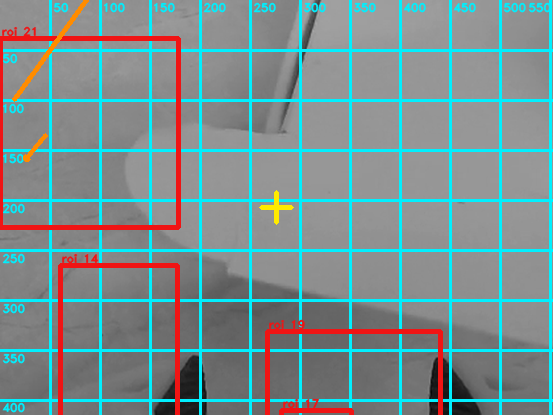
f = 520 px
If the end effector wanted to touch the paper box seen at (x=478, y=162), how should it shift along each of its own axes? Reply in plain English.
0.045 metres to the right, 0.017 metres up and 0.063 metres forward to get there.
